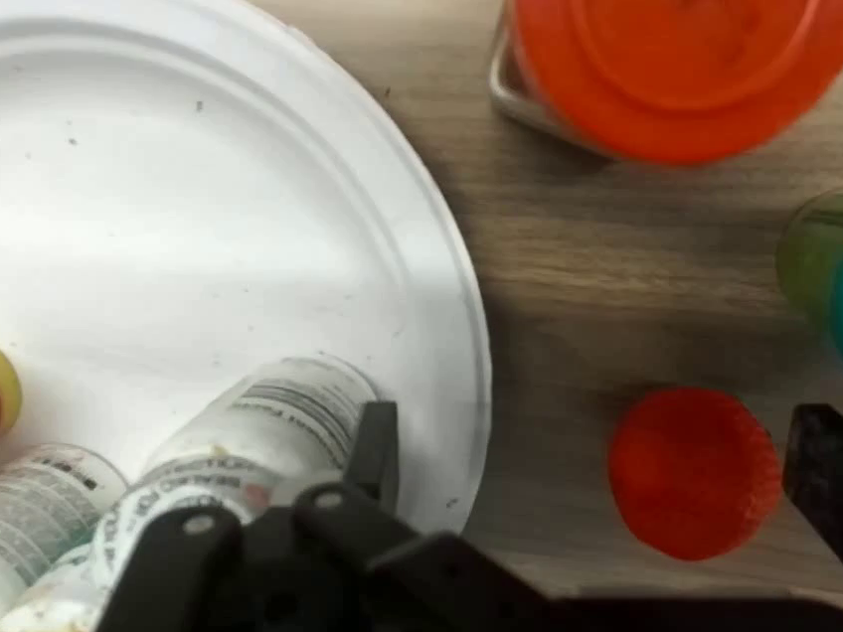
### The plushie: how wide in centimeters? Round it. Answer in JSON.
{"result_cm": 4}

